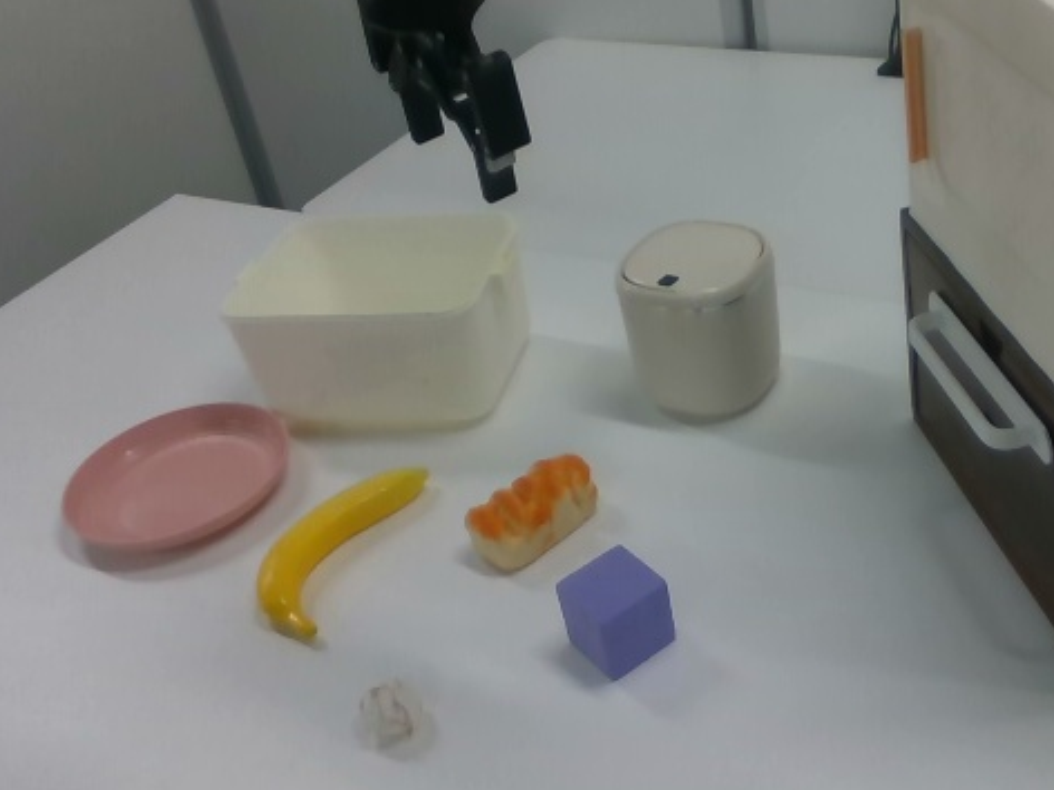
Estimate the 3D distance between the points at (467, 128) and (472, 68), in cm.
5.1
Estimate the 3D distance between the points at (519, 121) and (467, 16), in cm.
6.6
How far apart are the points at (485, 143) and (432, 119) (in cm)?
11.7
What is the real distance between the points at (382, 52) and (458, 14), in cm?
11.4
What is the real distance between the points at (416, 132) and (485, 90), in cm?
13.8
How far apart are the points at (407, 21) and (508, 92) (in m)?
0.068
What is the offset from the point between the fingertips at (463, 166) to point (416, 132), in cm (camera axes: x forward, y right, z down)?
1.7, -3.4, -2.4
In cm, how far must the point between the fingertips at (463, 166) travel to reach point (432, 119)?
4.6
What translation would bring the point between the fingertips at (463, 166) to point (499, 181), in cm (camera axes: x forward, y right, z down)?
-4.8, 3.0, 1.6
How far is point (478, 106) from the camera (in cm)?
77.6
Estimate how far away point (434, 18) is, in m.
0.767
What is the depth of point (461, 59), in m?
0.784
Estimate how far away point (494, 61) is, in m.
0.770
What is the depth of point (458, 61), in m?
0.784
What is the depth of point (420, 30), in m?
0.770
